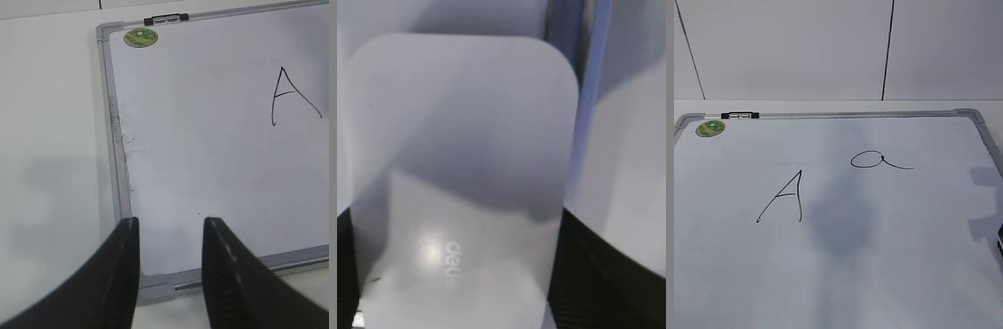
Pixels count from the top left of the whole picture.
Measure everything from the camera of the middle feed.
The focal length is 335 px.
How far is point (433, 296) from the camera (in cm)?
10.4
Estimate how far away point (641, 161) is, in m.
0.14
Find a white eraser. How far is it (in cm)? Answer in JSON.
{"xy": [461, 136], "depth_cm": 9.0}
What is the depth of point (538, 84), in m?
0.09
